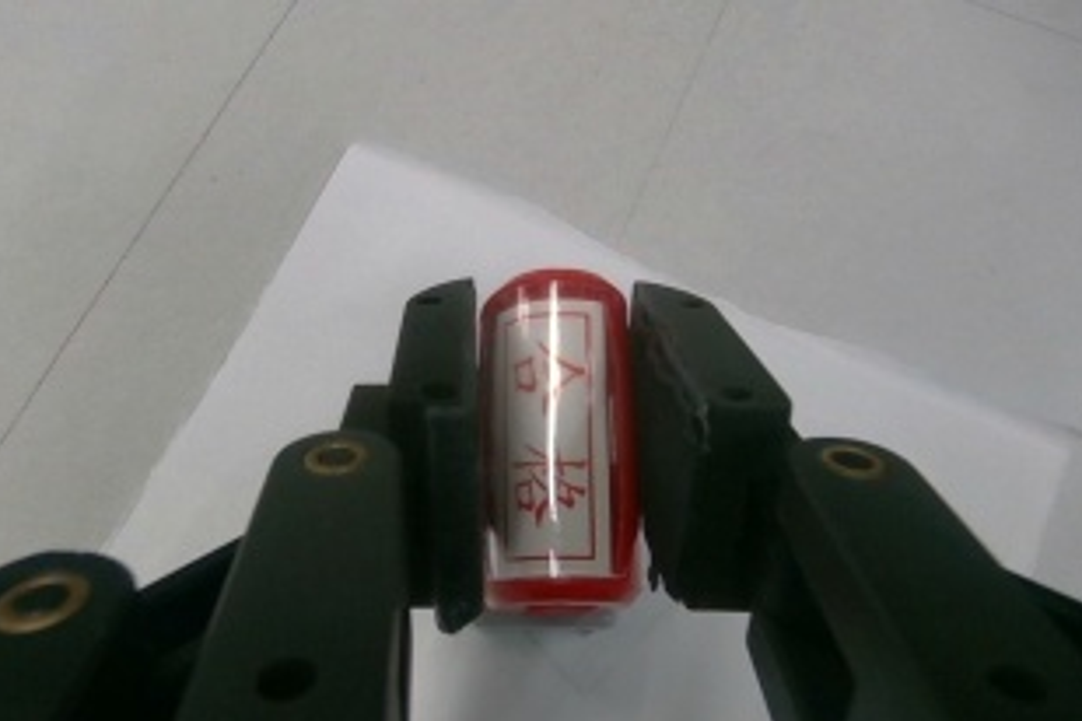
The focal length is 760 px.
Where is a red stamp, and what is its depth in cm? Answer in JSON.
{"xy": [558, 442], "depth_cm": 10.2}
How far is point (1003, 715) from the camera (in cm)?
5.1
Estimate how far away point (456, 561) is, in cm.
9.0
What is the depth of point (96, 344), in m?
0.149
